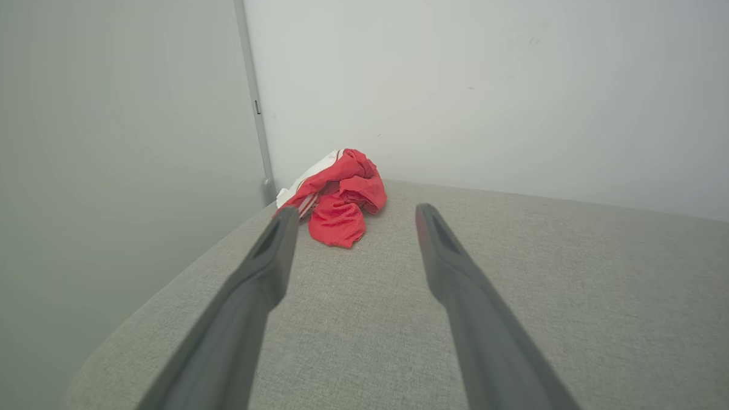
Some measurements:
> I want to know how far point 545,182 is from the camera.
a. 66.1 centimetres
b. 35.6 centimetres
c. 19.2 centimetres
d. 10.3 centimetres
a
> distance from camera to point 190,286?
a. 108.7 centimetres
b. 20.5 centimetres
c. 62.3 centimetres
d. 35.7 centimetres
d
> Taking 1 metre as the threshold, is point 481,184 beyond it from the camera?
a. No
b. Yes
a
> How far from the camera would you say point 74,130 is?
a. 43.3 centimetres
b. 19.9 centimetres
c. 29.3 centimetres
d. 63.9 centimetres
a
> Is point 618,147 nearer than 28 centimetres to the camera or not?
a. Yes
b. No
b
